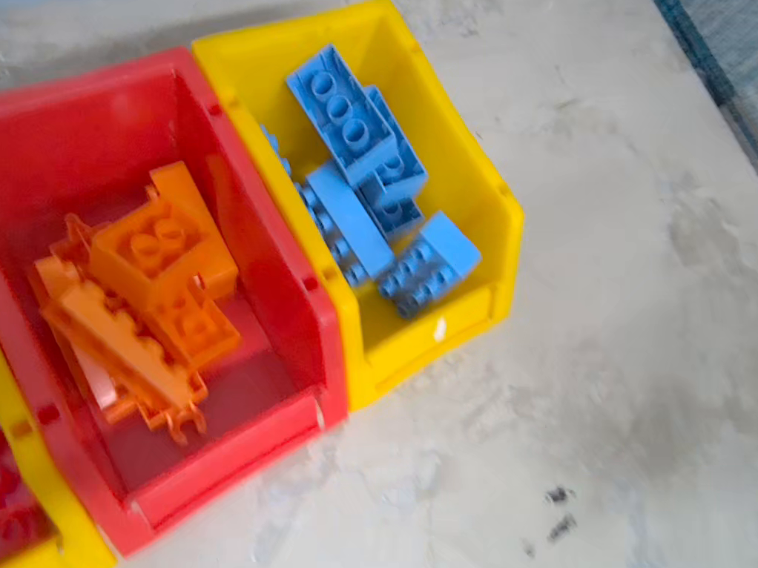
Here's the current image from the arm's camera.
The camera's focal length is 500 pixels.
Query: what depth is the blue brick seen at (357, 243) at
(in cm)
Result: Around 27.5 cm.
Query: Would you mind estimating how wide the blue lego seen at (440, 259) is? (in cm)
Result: Looks like 3.1 cm.
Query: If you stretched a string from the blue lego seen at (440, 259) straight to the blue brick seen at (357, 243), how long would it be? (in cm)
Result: Somewhere around 4.8 cm.
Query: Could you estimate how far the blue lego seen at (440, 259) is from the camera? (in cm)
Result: 25.5 cm or so.
